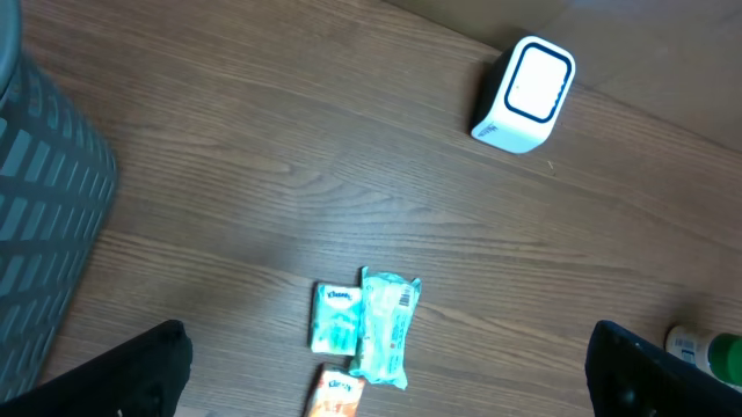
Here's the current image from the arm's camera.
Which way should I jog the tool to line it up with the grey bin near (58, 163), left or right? left
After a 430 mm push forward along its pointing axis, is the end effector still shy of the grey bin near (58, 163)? no
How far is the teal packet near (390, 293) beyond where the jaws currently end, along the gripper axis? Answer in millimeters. 284 mm
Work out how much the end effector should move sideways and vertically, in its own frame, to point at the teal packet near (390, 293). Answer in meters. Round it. right 0.02 m, down 0.21 m
